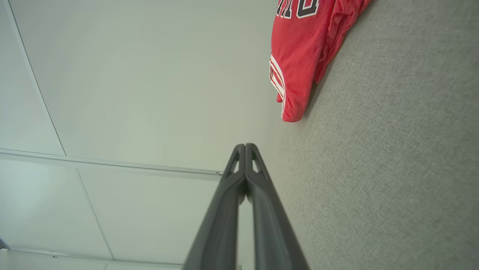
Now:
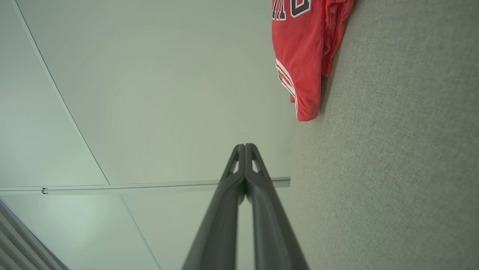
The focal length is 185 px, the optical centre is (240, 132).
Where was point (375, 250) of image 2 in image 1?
[335, 250]
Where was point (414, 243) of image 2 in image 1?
[372, 246]
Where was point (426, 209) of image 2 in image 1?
[388, 216]
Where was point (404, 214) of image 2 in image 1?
[368, 219]
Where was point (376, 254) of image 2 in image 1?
[335, 253]
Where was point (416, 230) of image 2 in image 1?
[376, 234]
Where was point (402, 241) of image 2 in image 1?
[361, 243]
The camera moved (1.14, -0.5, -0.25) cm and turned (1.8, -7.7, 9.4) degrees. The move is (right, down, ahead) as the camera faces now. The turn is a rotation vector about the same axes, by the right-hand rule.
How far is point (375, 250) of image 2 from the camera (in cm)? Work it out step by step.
In image 1: (335, 250)
Lens distortion: too large to triangulate
Estimated depth ≈ 16.1 cm
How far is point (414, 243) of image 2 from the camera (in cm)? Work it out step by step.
In image 1: (372, 246)
Lens distortion: too large to triangulate
Estimated depth ≈ 12.4 cm
